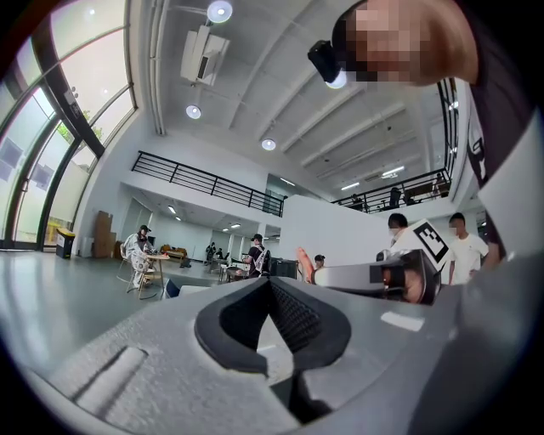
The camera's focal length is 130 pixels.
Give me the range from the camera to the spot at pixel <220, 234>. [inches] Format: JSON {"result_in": 265.6}
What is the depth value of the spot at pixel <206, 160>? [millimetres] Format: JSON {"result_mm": 4127}
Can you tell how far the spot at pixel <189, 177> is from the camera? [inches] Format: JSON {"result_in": 147.9}
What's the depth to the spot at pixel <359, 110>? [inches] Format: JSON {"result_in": 116.7}
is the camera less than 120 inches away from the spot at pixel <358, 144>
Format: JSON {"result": false}
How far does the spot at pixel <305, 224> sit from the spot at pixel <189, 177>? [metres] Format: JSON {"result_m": 4.102}
